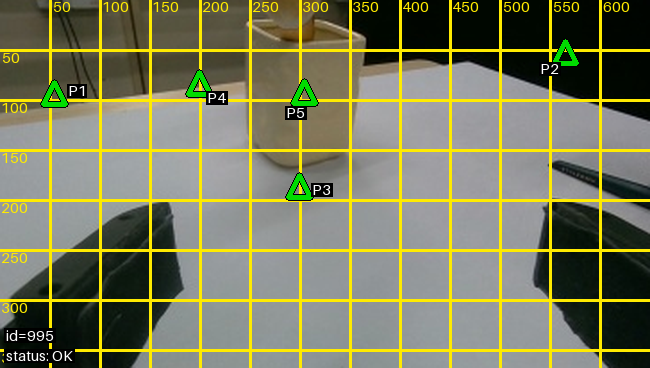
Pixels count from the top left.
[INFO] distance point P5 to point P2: 1012 mm
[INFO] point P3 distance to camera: 320 mm
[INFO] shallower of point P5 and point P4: point P5
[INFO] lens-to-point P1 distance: 1236 mm
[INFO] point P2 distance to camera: 1029 mm
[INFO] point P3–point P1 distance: 1287 mm
